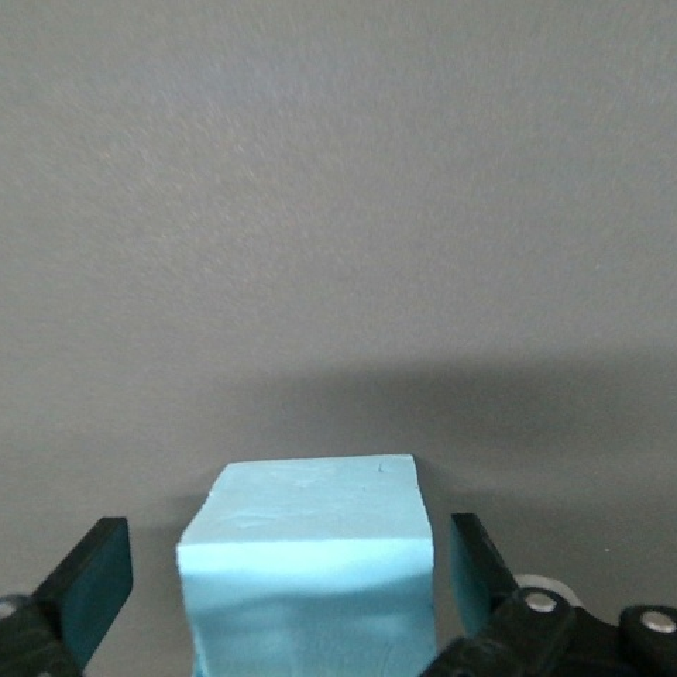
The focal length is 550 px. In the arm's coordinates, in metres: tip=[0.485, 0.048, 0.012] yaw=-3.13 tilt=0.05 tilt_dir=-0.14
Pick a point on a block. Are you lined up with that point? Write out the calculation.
Block: pixel (308, 553)
Where the gripper would land: (291, 551)
Offset right in the image ≈ 0.008 m
Offset up in the image ≈ 0.017 m
Image right, in the arm's axes = (cos(yaw), sin(yaw)) = (cos(-3.13), sin(-3.13)) = (-1.000, -0.012)
Image up, in the arm's axes = (-sin(yaw), cos(yaw)) = (0.012, -1.000)
Move = offset right × image right + offset up × image up = 0.008 × (-1.000, -0.012) + 0.017 × (0.012, -1.000) = (-0.008, -0.017) m
New position = tip + move = (0.485, 0.048) + (-0.008, -0.017) = (0.477, 0.031) m
Length of the move = √((-0.008)² + (-0.017)²) = 0.019 m
Lined up (within 0.02 m)? 0.019 < 0.02, so yes
